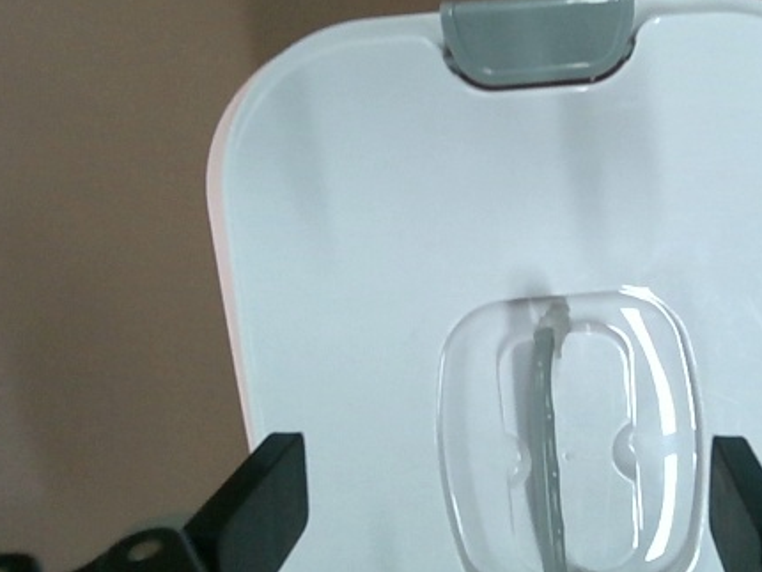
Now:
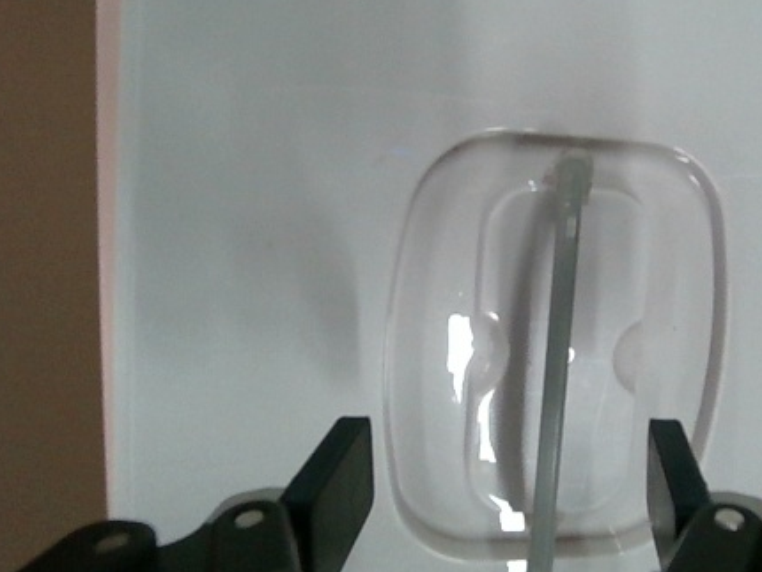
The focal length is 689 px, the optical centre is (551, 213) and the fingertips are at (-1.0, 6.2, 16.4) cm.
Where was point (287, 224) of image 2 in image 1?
[357, 383]
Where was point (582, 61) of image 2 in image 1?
[550, 239]
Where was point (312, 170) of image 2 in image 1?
[369, 344]
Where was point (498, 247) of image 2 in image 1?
[512, 382]
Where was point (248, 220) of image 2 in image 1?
[330, 383]
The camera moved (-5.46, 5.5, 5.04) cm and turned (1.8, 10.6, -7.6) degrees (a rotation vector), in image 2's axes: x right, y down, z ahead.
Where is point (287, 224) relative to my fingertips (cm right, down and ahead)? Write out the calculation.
Same point in image 1: (357, 383)
Lens distortion: small
Corrected for the turn = (357, 383) rotated by (-1.8, -10.6, 7.6) degrees = (183, 382)
Shift in y = 382 − 224 = 158 px
Pixels from centre = 382 − 213 = 169 px
Depth = (focal length × move down − pixels from centre × move ahead) / shift = (689 × 5.5 − 169 × 5.04) / 158 = (3789.5 − 851.76) / 158 = 2937.74 / 158 = 18.6 cm
Right of the camera = (x − centre x) × depth / focal length = (287 − 551) × 18.6 / 689 = -7.1 cm
Down from the camera = (y − centre y) × depth / focal length = (224 − 213) × 18.6 / 689 = 0.3 cm
Offset = (right, down, depth) − fingertips = (-7.1, 0.3, 18.6) − (-1.0, 6.2, 16.4) = (-6.1, -5.9, 2.2) cm
Would closing now pinch that exact spot? no
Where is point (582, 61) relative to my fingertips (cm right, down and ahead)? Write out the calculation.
Same point in image 1: (550, 239)
Lens distortion: small
Corrected for the turn = (550, 239) rotated by (-1.8, -10.6, 7.6) degrees = (416, 252)
Shift in y = 252 − 61 = 191 px
Pixels from centre = 252 − 213 = 39 px
Depth = (focal length × move down − pixels from centre × move ahead) / shift = (689 × 5.5 − 39 × 5.04) / 191 = (3789.5 − 196.56) / 191 = 3592.94 / 191 = 18.8 cm
Right of the camera = (x − centre x) × depth / focal length = (582 − 551) × 18.8 / 689 = 0.8 cm
Down from the camera = (y − centre y) × depth / focal length = (61 − 213) × 18.8 / 689 = -4.1 cm
Offset = (right, down, depth) − fingertips = (0.8, -4.1, 18.8) − (-1.0, 6.2, 16.4) = (1.8, -10.3, 2.4) cm
Would closing now pinch that exact spot? no
